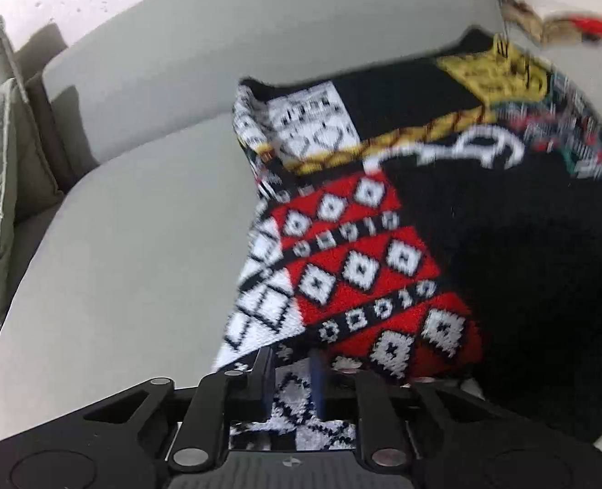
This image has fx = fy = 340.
The vector from the grey sofa @ (117,252) to the spot at pixel (468,133) has a length of 39.2 cm.
In the depth comparison of the spot at pixel (211,440) and the grey sofa @ (117,252), the closer one is the spot at pixel (211,440).
The distance separating the spot at pixel (343,159) and the spot at pixel (211,440) is roughly 30.0 cm.
In this image, the depth of the spot at pixel (343,159) is roughly 32.9 cm.
The z-distance from the camera to the spot at pixel (350,102) is 38.5 cm.
Out of the spot at pixel (145,138) and the spot at pixel (43,381), closest to the camera is the spot at pixel (43,381).
In this image, the depth of the spot at pixel (368,396) is roughly 8.5 cm.
The spot at pixel (468,133) appears at a camera distance of 30.3 cm.
